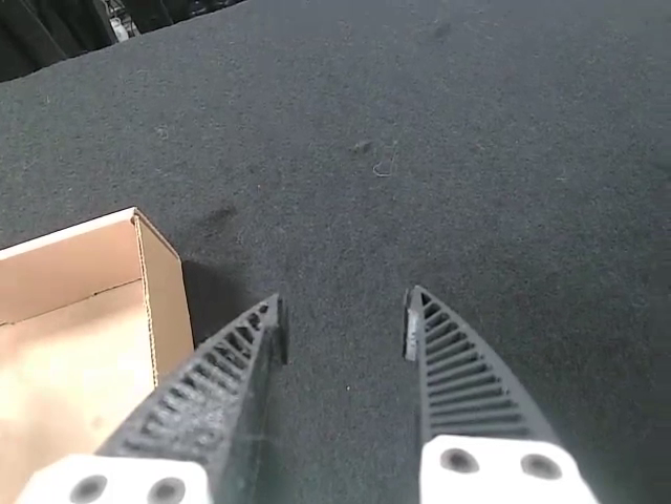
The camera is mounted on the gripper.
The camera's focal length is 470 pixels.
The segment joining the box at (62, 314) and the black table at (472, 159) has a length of 23.5 centimeters.
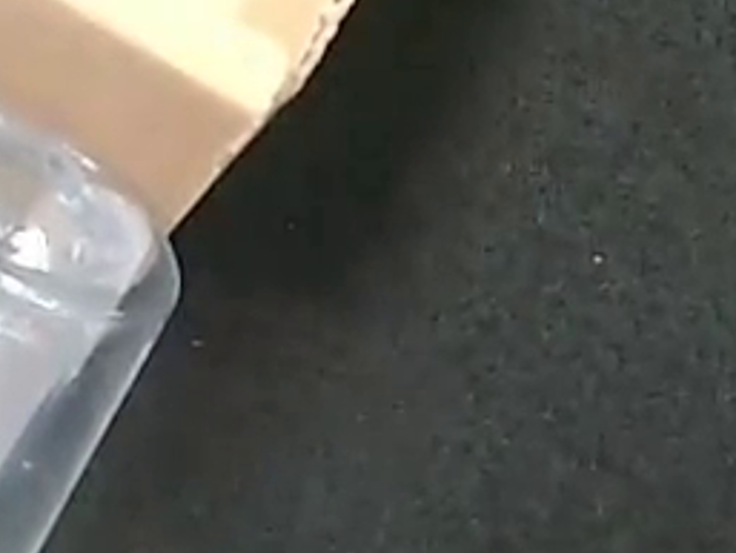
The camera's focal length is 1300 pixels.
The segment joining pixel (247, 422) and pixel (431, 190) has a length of 4.2 centimeters.
